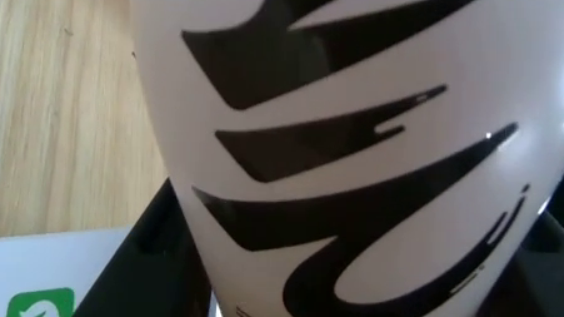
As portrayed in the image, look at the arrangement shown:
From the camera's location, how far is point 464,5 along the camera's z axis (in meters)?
0.045

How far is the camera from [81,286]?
11.5 centimetres

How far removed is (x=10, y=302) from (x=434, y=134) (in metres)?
0.118

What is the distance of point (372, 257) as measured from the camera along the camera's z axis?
62 millimetres

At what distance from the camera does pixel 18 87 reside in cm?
15.5

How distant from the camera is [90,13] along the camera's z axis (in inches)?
8.26

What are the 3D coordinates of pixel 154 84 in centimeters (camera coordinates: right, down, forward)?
(-1.9, -1.1, 6.1)

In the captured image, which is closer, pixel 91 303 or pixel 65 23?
pixel 91 303

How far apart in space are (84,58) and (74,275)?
0.395 ft

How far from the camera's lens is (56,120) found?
17.3 cm

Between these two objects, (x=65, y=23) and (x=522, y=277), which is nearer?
(x=522, y=277)

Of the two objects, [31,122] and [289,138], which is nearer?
[289,138]

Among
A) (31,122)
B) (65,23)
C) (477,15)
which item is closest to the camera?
(477,15)

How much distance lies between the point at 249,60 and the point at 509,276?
6.5 centimetres

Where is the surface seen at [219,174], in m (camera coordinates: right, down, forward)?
(-0.009, 0.002, 0.061)

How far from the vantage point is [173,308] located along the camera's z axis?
0.072 m

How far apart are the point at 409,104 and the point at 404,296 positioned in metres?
0.034

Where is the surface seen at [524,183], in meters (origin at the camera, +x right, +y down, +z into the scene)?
(0.035, 0.004, 0.058)

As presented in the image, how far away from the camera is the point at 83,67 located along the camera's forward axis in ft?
0.648

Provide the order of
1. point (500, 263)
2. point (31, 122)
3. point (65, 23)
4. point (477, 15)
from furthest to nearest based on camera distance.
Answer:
point (65, 23) → point (31, 122) → point (500, 263) → point (477, 15)

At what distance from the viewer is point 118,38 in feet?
0.766
